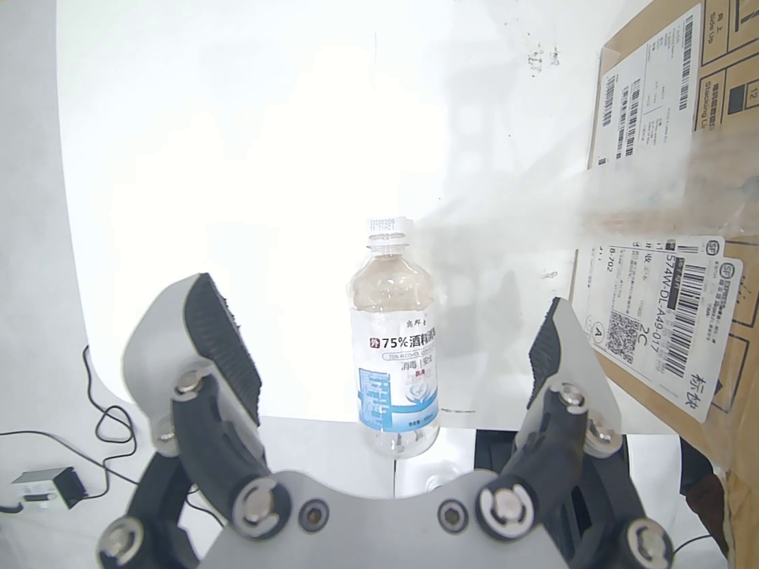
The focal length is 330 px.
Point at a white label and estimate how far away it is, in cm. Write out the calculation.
Position in the image: (394, 345)
Opposite edges: (355, 372), (435, 368)
Size in the image = sqrt((435 - 355)**2 + (372 - 368)**2) = 80 px
True size ~ 5.6 cm
Depth = focal length * true size / size in the image = 330 * 5.6 / 80 = 23.1 cm
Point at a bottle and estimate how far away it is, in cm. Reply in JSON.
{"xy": [391, 293], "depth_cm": 21.4}
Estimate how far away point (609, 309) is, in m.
0.224
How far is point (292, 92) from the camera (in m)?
0.254
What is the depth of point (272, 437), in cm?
100.0
